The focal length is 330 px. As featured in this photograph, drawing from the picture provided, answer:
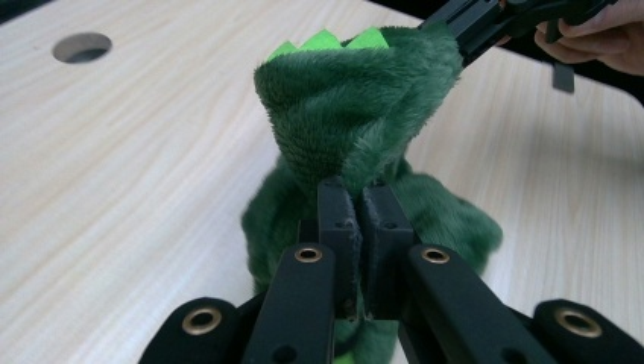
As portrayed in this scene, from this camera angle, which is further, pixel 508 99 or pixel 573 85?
pixel 573 85

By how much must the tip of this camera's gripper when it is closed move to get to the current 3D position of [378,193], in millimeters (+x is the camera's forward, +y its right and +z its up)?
(-16, 6, 3)

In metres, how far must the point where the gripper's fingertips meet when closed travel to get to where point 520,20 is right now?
0.108

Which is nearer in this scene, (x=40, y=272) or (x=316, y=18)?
(x=40, y=272)

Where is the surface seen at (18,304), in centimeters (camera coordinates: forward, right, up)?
(18.2, -16.8, -6.8)

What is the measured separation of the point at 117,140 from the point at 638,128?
1.574ft

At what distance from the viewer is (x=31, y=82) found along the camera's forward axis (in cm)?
27.5

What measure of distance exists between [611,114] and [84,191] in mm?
479

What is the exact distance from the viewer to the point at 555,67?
0.369m

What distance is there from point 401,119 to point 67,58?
0.353m

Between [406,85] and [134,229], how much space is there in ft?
0.632

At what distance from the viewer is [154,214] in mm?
220

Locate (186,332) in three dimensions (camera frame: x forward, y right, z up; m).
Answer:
(0.055, -0.023, -0.025)

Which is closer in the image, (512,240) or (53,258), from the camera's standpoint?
(53,258)

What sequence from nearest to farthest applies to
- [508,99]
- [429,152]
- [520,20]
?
1. [520,20]
2. [429,152]
3. [508,99]

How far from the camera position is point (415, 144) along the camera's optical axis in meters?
0.280

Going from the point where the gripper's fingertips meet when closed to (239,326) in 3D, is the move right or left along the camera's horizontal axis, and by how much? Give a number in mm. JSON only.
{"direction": "left", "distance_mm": 25}

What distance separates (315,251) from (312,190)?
53 mm

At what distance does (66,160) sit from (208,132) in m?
0.102

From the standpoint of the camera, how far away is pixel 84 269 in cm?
19.6

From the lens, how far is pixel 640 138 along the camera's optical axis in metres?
0.316

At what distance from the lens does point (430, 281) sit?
64mm

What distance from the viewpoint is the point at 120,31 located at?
32.6 centimetres

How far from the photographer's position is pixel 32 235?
20.4 centimetres

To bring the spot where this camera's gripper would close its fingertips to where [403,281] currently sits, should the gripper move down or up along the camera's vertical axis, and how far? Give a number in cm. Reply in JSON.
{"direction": "down", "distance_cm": 1.7}

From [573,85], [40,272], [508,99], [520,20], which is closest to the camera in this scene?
[520,20]

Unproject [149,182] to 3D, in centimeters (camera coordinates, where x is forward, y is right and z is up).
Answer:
(23.3, -12.1, -0.1)
